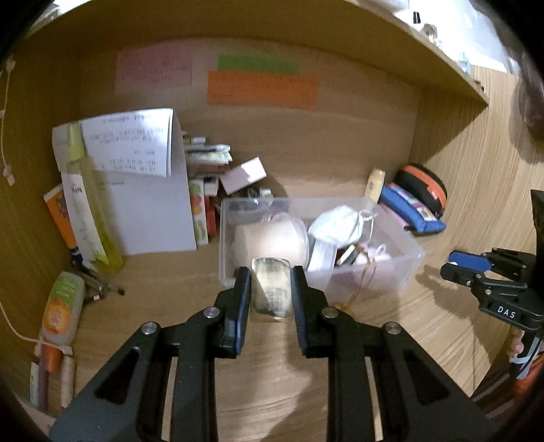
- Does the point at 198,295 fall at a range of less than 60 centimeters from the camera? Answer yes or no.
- Yes
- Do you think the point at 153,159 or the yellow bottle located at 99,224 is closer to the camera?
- The point at 153,159, I think.
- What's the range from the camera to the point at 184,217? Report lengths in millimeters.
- 277 millimeters, roughly.
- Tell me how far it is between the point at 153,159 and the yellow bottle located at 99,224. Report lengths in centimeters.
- Best guess: 13.5 centimeters.
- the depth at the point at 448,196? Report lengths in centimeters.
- Estimated at 36.5 centimeters.
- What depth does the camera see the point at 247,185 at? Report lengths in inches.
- Depth: 13.7 inches.
